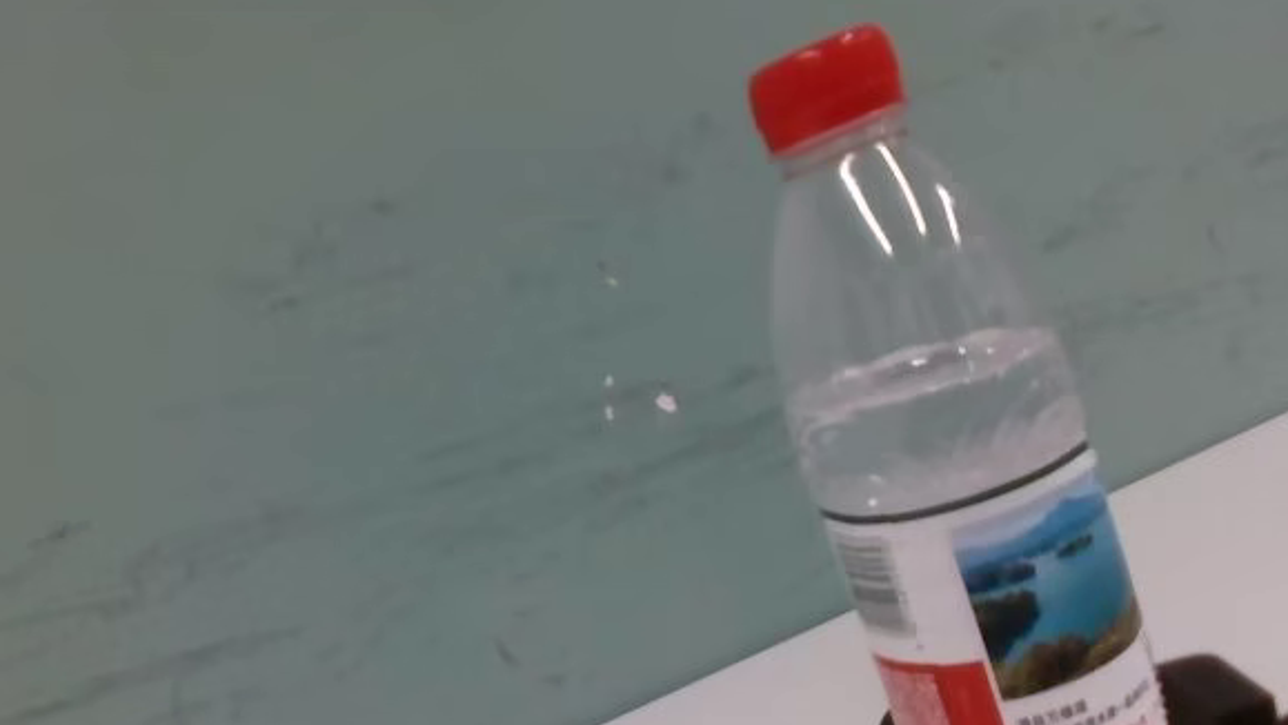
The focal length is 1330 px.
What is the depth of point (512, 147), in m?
0.555
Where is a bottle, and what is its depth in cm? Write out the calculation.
Pixel: (930, 390)
Opposite edges: (815, 499), (1082, 423)
Apparent size = √((1082 - 815)² + (499 - 423)²) = 278 px
True size ≈ 6.0 cm
Distance = focal length × true size / apparent size = 1330 × 6.0 / 278 = 28.7 cm
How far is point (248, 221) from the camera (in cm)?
52.7
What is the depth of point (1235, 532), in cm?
56.7
